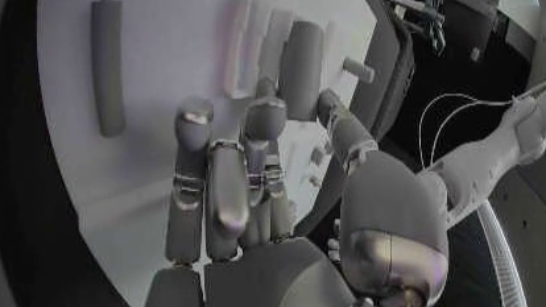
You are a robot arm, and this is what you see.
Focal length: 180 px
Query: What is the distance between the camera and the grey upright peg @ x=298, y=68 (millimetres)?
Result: About 124 millimetres.
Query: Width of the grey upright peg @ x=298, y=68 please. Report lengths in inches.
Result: About 1.2 inches.
